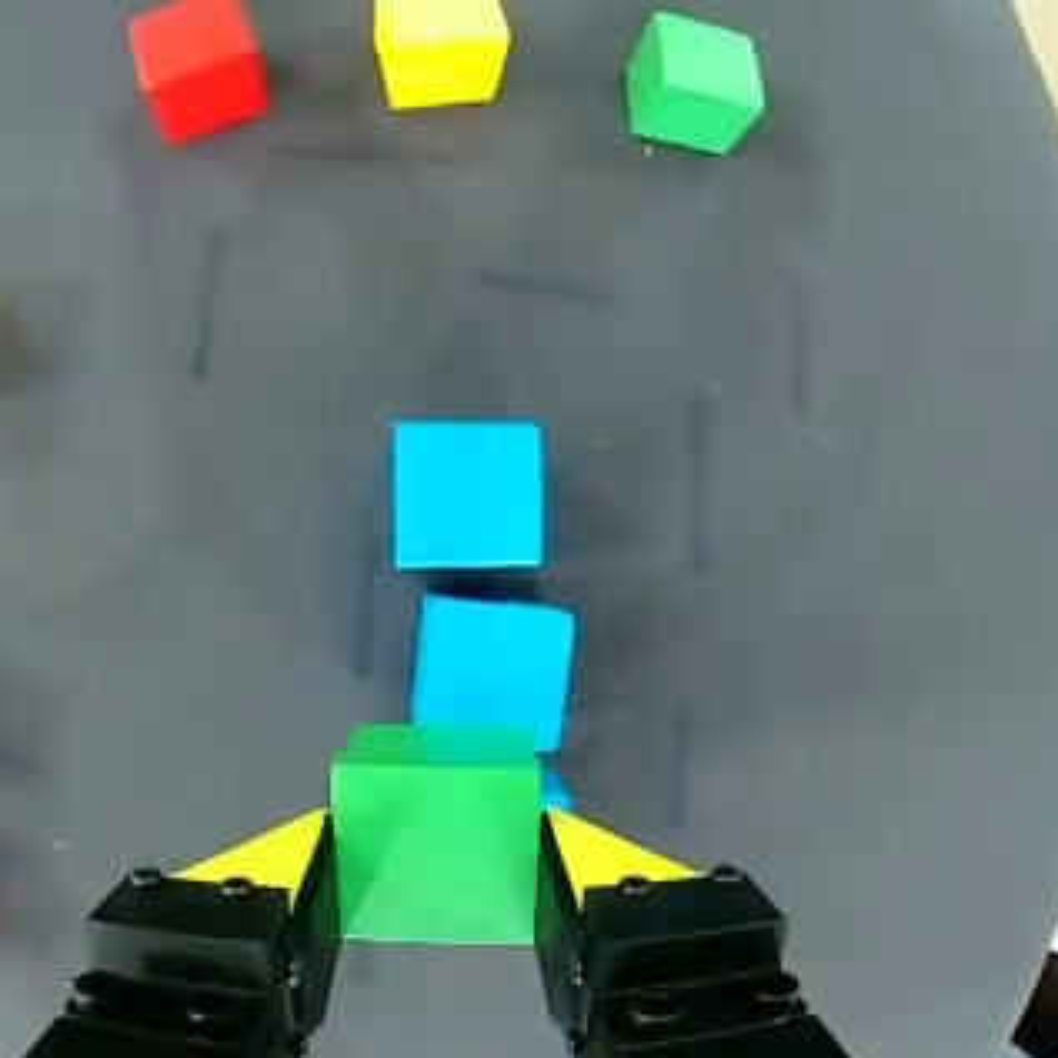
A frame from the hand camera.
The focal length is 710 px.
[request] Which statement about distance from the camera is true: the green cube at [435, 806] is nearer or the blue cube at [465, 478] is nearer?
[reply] the green cube is nearer
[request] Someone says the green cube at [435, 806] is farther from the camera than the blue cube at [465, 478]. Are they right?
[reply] no
